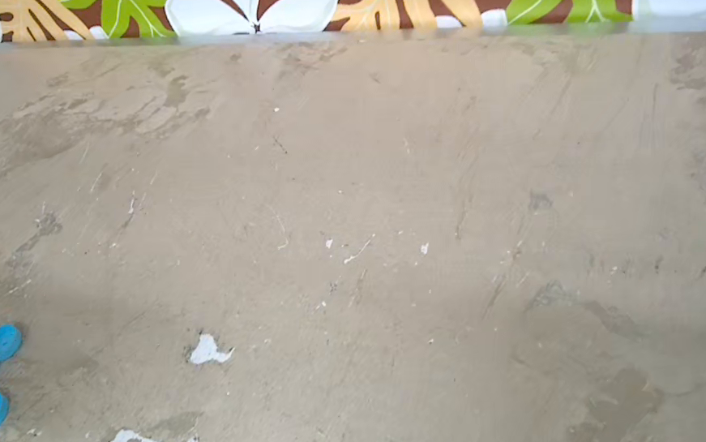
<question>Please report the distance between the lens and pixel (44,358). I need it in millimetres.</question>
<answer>about 402 mm</answer>
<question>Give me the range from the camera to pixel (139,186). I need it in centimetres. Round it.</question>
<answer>about 49 cm</answer>
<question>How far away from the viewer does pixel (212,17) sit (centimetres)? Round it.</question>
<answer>about 64 cm</answer>
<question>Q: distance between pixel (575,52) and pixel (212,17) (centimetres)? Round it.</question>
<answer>about 40 cm</answer>
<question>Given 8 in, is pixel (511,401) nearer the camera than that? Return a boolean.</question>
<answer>false</answer>
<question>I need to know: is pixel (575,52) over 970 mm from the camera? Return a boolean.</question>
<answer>false</answer>
